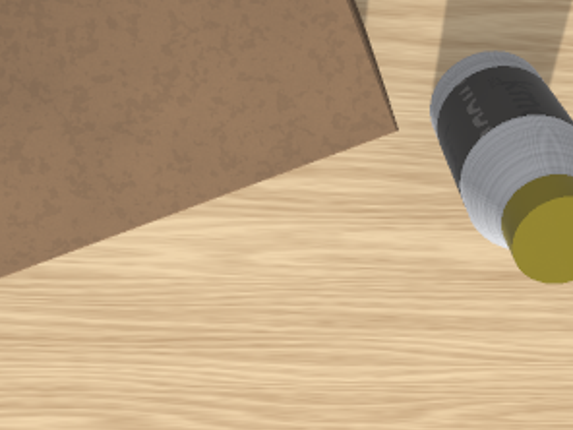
- If I'm looking through this camera, how far away is the spot at column 55, row 109? [inches] Reply in plain English.
- Around 9.4 inches.
- Need the farther of the bottle at column 521, row 167 and the box at column 86, row 14 from the camera. Reply in plain English.
- The farther one is the bottle.
- Give the depth of the spot at column 225, row 239 relative to the camera. [inches] Reply in plain English.
- The depth is 14.2 inches.
- What distance is the spot at column 349, row 171 from the camera at? [inches] Reply in plain English.
- I'd say 13.6 inches.
- Distance of the spot at column 304, row 92 from the lens? [inches] Reply in plain English.
- About 9.4 inches from the camera.
- For this image, determine the depth of the spot at column 22, row 285. [inches] Reply in plain English.
- About 14.5 inches from the camera.
- How far away from the viewer does the spot at column 130, row 103 sit? [inches] Reply in plain English.
- Maybe 9.4 inches.
- Is the spot at column 527, row 231 less than 20 inches from the camera?
- Yes.
